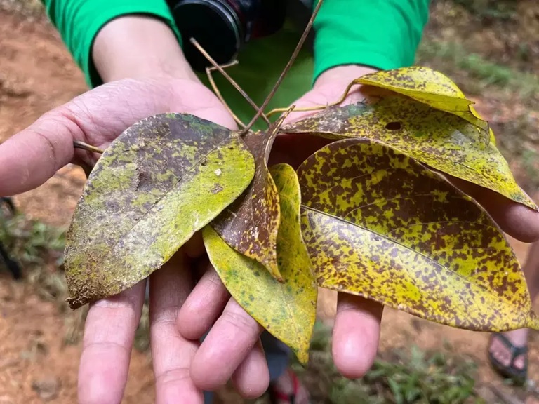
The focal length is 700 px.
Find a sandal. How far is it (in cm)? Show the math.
Position in the image: (511, 367)
Opposite edges: (494, 333), (523, 384)
Size in the image = √((523 - 494)² + (384 - 333)²) = 59 px
Actual size ≈ 15.0 cm
Distance from the camera = focal length × actual size / size in the image = 700 × 15.0 / 59 = 178.0 cm
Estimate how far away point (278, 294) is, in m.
0.927
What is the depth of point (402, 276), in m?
0.936
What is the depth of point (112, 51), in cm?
124.5
